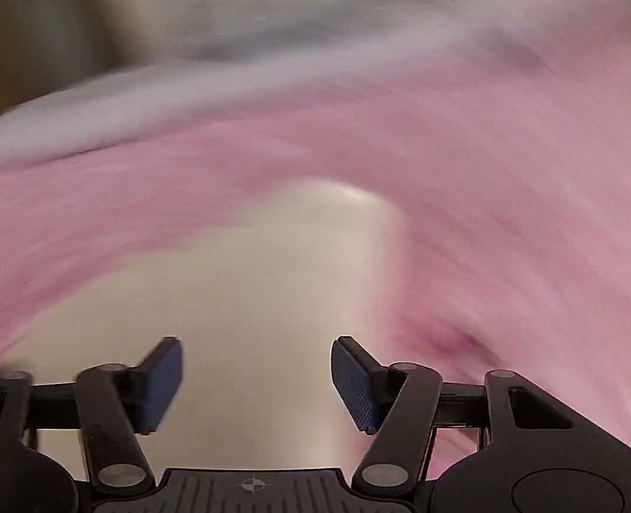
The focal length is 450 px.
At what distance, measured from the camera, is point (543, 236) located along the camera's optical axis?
380 millimetres

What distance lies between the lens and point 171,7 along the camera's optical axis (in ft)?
6.000

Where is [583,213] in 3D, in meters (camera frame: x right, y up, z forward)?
(0.272, 0.039, 0.392)

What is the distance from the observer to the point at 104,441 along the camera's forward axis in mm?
63

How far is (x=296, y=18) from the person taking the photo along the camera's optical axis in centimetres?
88.8

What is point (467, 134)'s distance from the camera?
0.595 meters

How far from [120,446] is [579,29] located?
1.003 meters

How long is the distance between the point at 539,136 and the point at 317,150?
1.066 feet

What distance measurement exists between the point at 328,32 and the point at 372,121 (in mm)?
293

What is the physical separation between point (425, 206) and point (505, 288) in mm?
160

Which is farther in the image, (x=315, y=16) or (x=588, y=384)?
(x=315, y=16)

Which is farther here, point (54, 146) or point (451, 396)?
point (54, 146)

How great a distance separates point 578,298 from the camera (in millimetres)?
305

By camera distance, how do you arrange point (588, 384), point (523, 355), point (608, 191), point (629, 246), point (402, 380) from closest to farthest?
point (402, 380) < point (588, 384) < point (523, 355) < point (629, 246) < point (608, 191)

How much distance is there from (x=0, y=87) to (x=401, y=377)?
2581 millimetres

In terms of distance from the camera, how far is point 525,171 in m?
0.487

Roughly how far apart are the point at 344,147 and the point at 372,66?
0.257 meters

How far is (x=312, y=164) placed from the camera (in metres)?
0.616

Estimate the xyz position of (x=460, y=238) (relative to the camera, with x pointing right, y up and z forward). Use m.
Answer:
(0.139, 0.016, 0.411)

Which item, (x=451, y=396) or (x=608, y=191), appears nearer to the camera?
(x=451, y=396)

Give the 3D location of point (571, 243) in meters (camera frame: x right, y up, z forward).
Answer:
(0.236, 0.009, 0.361)

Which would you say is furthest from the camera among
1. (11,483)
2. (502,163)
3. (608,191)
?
(502,163)

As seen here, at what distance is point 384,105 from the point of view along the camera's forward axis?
0.744 metres
